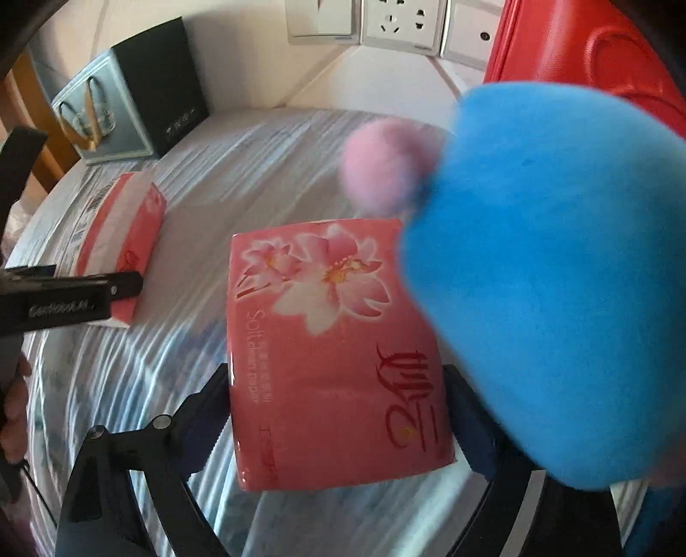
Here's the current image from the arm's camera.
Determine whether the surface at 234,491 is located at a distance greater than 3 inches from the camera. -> yes
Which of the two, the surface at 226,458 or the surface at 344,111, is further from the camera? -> the surface at 344,111
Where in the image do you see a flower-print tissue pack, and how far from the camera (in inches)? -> 335,356, 4 inches
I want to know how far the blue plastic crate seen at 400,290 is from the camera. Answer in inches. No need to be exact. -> not found
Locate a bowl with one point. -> no bowl visible
